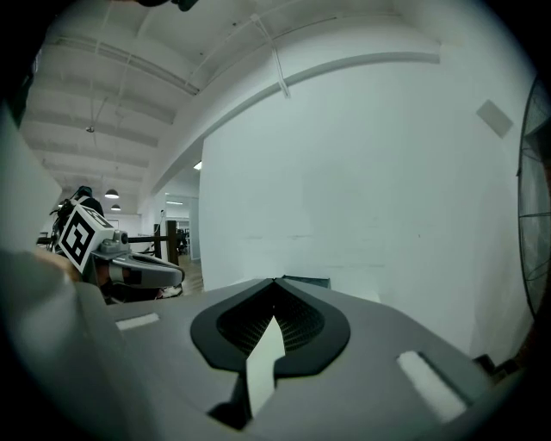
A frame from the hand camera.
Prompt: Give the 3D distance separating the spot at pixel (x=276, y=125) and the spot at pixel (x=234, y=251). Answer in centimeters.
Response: 89.1

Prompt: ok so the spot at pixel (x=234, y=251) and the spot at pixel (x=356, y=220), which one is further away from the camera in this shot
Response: spot at pixel (x=234, y=251)

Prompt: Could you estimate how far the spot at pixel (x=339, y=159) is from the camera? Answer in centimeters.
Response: 55.2

